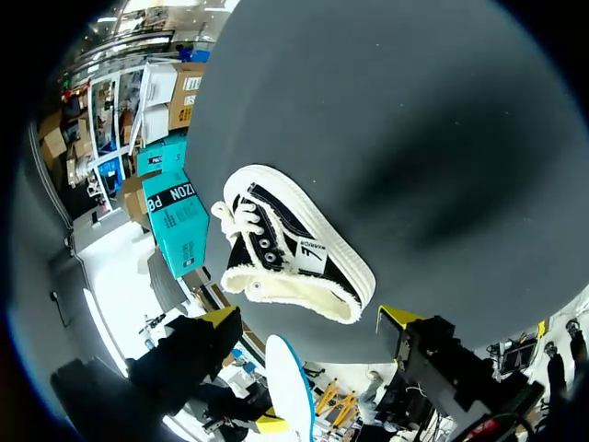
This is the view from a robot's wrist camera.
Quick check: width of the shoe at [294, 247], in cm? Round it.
My estimate is 14 centimeters.

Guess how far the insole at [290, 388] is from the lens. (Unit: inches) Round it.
6 inches, roughly.

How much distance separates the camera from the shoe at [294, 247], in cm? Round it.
The shoe at [294, 247] sits about 21 centimeters away.

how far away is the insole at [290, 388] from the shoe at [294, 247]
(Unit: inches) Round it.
My estimate is 6 inches.

